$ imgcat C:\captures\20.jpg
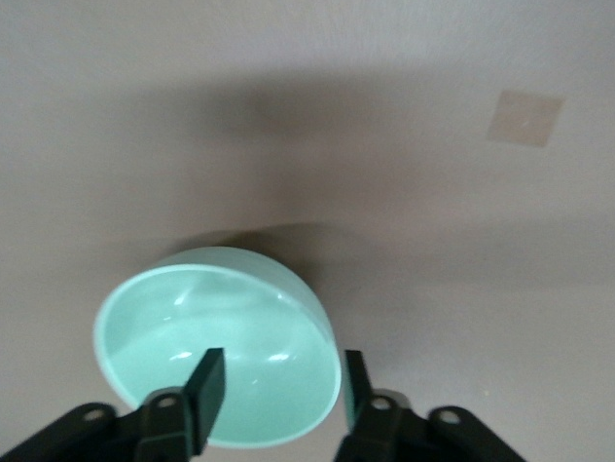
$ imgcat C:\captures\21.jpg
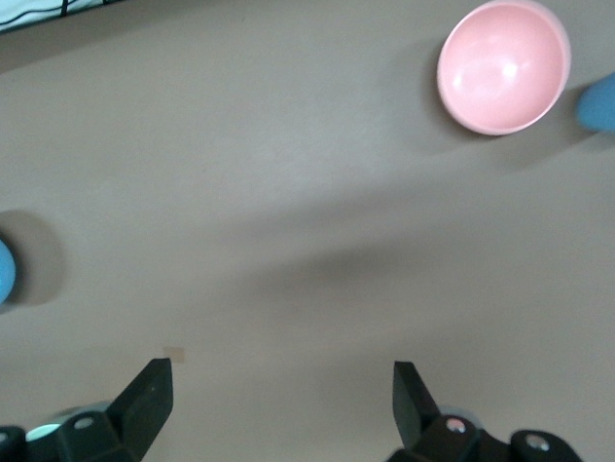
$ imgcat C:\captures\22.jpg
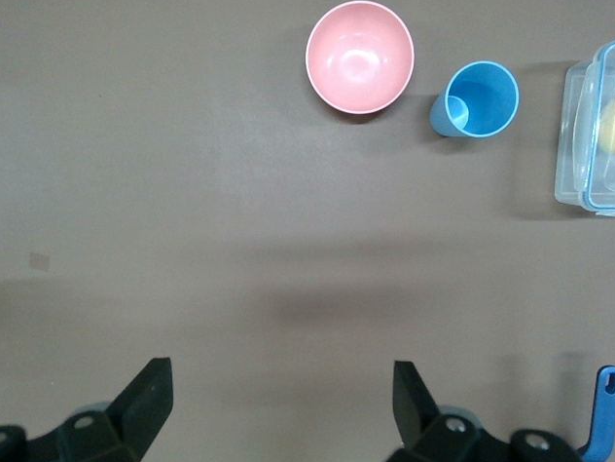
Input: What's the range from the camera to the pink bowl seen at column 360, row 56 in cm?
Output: From the viewpoint of this photo, the pink bowl seen at column 360, row 56 is 50.2 centimetres away.
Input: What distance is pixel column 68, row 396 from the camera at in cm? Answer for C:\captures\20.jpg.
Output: The distance from the camera to pixel column 68, row 396 is 30.9 centimetres.
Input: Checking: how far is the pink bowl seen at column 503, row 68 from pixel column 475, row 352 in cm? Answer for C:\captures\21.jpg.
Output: The estimated distance from pixel column 475, row 352 to the pink bowl seen at column 503, row 68 is 36.0 centimetres.
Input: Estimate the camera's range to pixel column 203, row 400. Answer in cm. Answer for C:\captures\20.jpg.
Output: The distance from the camera to pixel column 203, row 400 comes out to 12.6 centimetres.
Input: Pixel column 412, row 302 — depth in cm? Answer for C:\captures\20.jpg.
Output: The camera is separated from pixel column 412, row 302 by 23.4 centimetres.
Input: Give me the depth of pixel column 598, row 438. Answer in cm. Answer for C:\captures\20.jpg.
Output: The estimated depth of pixel column 598, row 438 from the camera is 27.3 centimetres.
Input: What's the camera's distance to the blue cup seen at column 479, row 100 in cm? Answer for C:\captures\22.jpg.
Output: Measured from the camera, the blue cup seen at column 479, row 100 is 48.6 centimetres away.
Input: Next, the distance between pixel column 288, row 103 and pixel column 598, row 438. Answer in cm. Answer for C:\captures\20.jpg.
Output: distance from pixel column 288, row 103 to pixel column 598, row 438 is roughly 32.2 centimetres
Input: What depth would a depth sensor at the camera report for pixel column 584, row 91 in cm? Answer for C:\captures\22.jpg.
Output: From the look of it, pixel column 584, row 91 is 47.2 centimetres from the camera.
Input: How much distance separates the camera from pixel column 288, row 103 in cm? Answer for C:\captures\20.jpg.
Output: The distance from the camera to pixel column 288, row 103 comes out to 18.8 centimetres.
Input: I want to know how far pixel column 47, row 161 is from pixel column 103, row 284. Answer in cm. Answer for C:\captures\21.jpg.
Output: Measured in 3D, the distance from pixel column 47, row 161 to pixel column 103, row 284 is 18.0 centimetres.
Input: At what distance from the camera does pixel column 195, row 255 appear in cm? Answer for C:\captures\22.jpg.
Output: The z-distance from the camera to pixel column 195, row 255 is 55.4 centimetres.
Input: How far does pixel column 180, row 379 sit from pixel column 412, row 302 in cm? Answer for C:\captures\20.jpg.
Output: As the crow flies, pixel column 412, row 302 to pixel column 180, row 379 is 15.2 centimetres.
